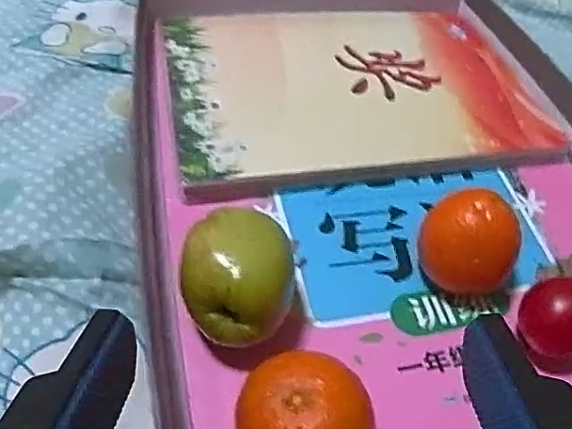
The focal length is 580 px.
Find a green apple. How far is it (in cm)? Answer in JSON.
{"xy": [237, 277], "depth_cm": 17.6}
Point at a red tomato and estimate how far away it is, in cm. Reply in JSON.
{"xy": [556, 317], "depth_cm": 18.9}
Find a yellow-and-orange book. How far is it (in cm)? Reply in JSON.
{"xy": [354, 101], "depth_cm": 29.0}
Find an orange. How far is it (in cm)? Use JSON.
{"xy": [304, 417], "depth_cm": 14.5}
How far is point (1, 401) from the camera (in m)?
0.167
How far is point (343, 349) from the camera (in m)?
0.198
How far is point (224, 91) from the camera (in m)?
0.284
